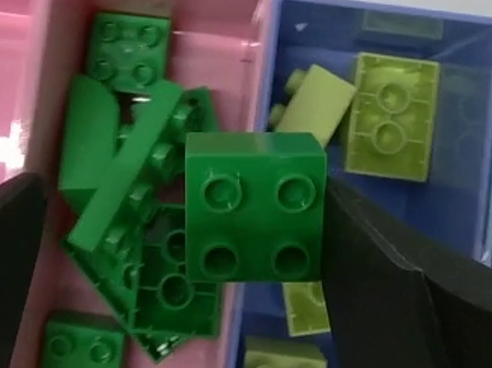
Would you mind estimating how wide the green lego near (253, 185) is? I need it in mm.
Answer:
30 millimeters
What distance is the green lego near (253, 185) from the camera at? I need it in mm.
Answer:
131 millimeters
